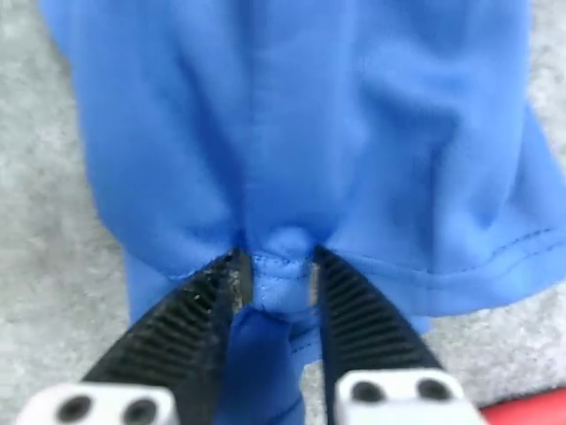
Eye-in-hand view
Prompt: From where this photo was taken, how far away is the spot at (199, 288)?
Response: 0.108 metres

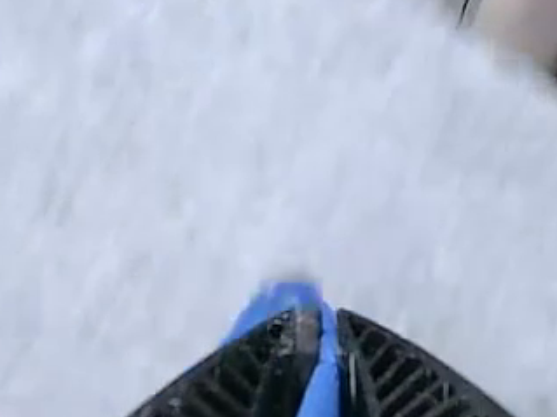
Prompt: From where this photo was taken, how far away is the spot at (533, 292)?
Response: 0.343 metres

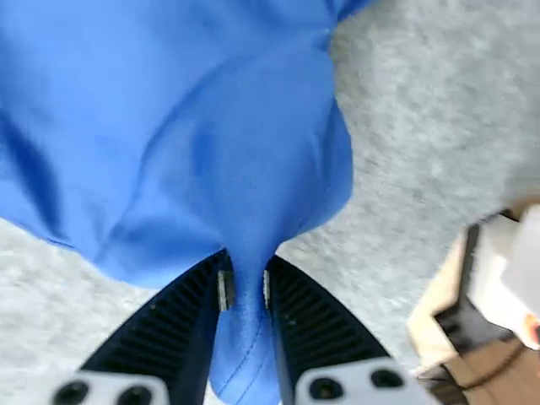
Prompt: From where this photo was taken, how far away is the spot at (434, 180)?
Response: 0.180 metres

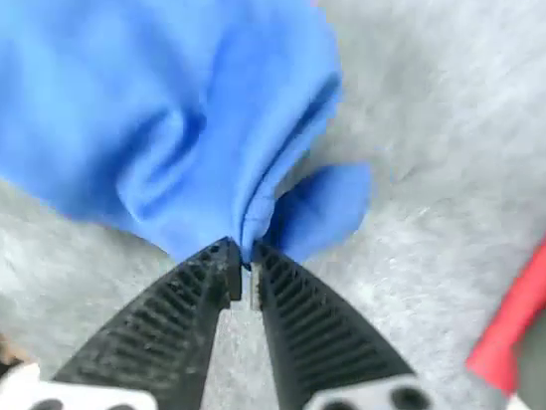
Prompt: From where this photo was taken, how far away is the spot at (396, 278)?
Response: 0.252 metres

